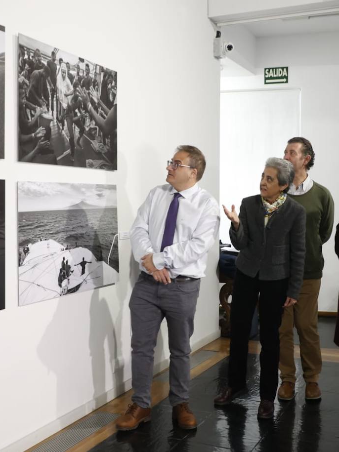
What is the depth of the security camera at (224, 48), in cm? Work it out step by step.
Edges: (219, 37), (219, 59)
Physical size ≈ 21.0 cm
Size in pixels = 59 - 37 = 22 px
Focal length ≈ 560 px
Depth = focal length × physical size / size in pixels = 560 × 21.0 / 22 = 534.5 cm
